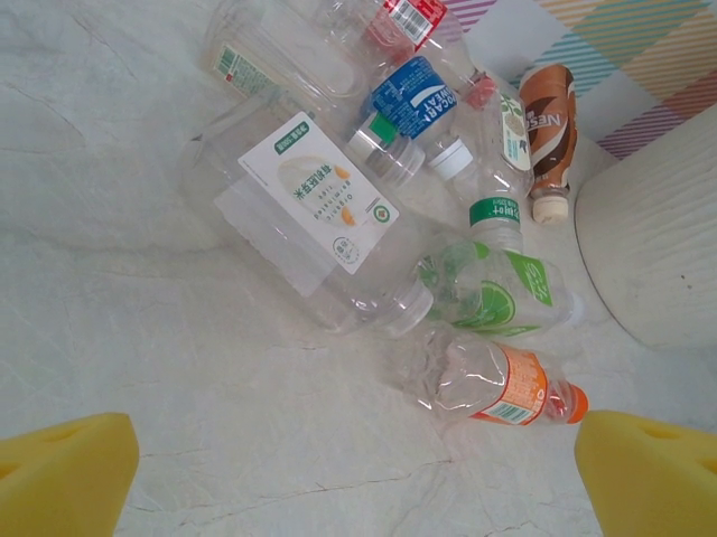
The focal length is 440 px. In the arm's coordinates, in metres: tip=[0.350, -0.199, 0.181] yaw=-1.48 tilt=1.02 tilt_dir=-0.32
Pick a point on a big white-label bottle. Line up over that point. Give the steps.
Big white-label bottle: pixel (325, 208)
Going straight down, the gripper lands at: (178, 458)
Offset right in the picture ≈ 0.047 m
Offset up in the picture ≈ 0.129 m
Picture right, in the arm's axes = (cos(yaw), sin(yaw)) = (cos(-1.48), sin(-1.48)) = (0.091, -0.996)
Picture up, in the arm's axes = (-sin(yaw), cos(yaw)) = (0.996, 0.091)
Move = offset right × picture right + offset up × picture up = 0.047 × (0.091, -0.996) + 0.129 × (0.996, 0.091) = (0.133, -0.035) m
Goal = tip + move = (0.350, -0.199) + (0.133, -0.035) = (0.483, -0.234) m
Distance to move = √(0.133² + (-0.035)²) = 0.138 m
Lined up before moving (within 0.02 m)? 0.138 ≥ 0.02, so no
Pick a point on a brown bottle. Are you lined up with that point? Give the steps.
Brown bottle: pixel (549, 106)
Going straight down, the gripper lands at: (178, 458)
Offset right in the picture ≈ 0.289 m
Offset up in the picture ≈ 0.326 m
Picture right, in the arm's axes = (cos(yaw), sin(yaw)) = (cos(-1.48), sin(-1.48)) = (0.091, -0.996)
Picture up, in the arm's axes = (-sin(yaw), cos(yaw)) = (0.996, 0.091)
Move = offset right × picture right + offset up × picture up = 0.289 × (0.091, -0.996) + 0.326 × (0.996, 0.091) = (0.351, -0.258) m
Goal = tip + move = (0.350, -0.199) + (0.351, -0.258) = (0.701, -0.457) m
Distance to move = √(0.351² + (-0.258)²) = 0.436 m
Lined up (within 0.02 m)? 0.436 ≥ 0.02, so no
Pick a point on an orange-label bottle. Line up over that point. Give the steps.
Orange-label bottle: pixel (503, 386)
Going straight down, the gripper lands at: (178, 458)
Offset right in the picture ≈ 0.165 m
Offset up in the picture ≈ 0.040 m
Picture right, in the arm's axes = (cos(yaw), sin(yaw)) = (cos(-1.48), sin(-1.48)) = (0.091, -0.996)
Picture up, in the arm's axes = (-sin(yaw), cos(yaw)) = (0.996, 0.091)
Move = offset right × picture right + offset up × picture up = 0.165 × (0.091, -0.996) + 0.040 × (0.996, 0.091) = (0.055, -0.161) m
Goal = tip + move = (0.350, -0.199) + (0.055, -0.161) = (0.405, -0.360) m
Distance to move = √(0.055² + (-0.161)²) = 0.170 m
Lined up before moving (within 0.02 m)? 0.170 ≥ 0.02, so no
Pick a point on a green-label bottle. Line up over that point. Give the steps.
Green-label bottle: pixel (503, 291)
Going straight down, the gripper lands at: (178, 458)
Offset right in the picture ≈ 0.177 m
Offset up in the picture ≈ 0.103 m
Picture right, in the arm's axes = (cos(yaw), sin(yaw)) = (cos(-1.48), sin(-1.48)) = (0.091, -0.996)
Picture up, in the arm's axes = (-sin(yaw), cos(yaw)) = (0.996, 0.091)
Move = offset right × picture right + offset up × picture up = 0.177 × (0.091, -0.996) + 0.103 × (0.996, 0.091) = (0.119, -0.167) m
Goal = tip + move = (0.350, -0.199) + (0.119, -0.167) = (0.469, -0.366) m
Distance to move = √(0.119² + (-0.167)²) = 0.205 m
Lined up before moving (within 0.02 m)? 0.205 ≥ 0.02, so no
